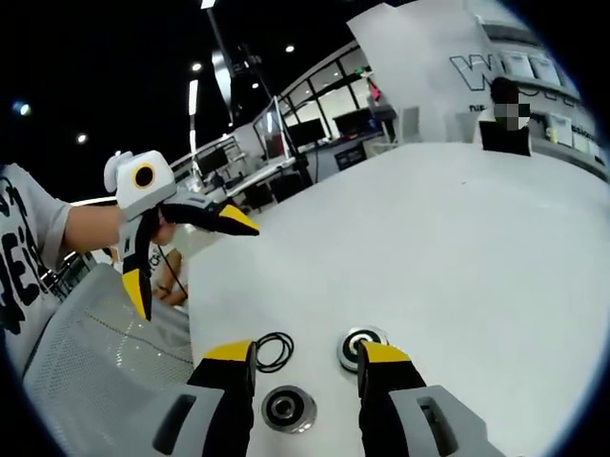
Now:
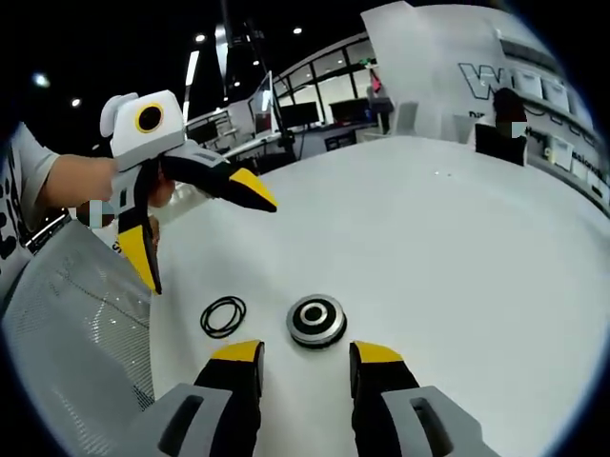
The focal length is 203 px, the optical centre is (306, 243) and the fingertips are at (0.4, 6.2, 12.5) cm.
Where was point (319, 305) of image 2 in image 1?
[364, 335]
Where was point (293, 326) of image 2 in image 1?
[342, 355]
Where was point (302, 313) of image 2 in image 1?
[351, 344]
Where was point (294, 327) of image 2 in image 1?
[343, 357]
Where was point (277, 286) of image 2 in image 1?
[306, 313]
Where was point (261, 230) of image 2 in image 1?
[284, 257]
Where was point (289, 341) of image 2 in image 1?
[339, 369]
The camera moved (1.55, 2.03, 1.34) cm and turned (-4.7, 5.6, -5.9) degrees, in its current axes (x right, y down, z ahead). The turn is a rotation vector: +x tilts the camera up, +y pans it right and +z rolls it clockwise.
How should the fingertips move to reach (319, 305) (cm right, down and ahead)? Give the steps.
Match in image 1: (364, 335)
Lens distortion: too large to triangulate
Depth ≈ 14.4 cm
Right of the camera = (x − centre x) × depth ÷ focal length = (319 − 306) × 14.4 ÷ 203 = 0.9 cm
Down from the camera = (y − centre y) × depth ÷ focal length = (305 − 243) × 14.4 ÷ 203 = 4.4 cm
Offset = (right, down, depth) − fingertips = (0.9, 4.4, 14.4) − (0.4, 6.2, 12.5) = (0.5, -1.8, 1.9) cm
Would the fingertips close on that exact spot? no
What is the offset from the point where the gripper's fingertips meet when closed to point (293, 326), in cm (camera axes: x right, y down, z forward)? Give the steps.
Match in image 1: (342, 355)
Lens distortion: too large to triangulate
Depth ≈ 13.6 cm
Right of the camera ≈ -1.0 cm
Down from the camera ≈ 5.9 cm
Offset = (right, down, depth) − fingertips = (-1.0, 5.9, 13.6) − (0.4, 6.2, 12.5) = (-1.4, -0.3, 1.1) cm
Would the fingertips close on that exact spot? maybe
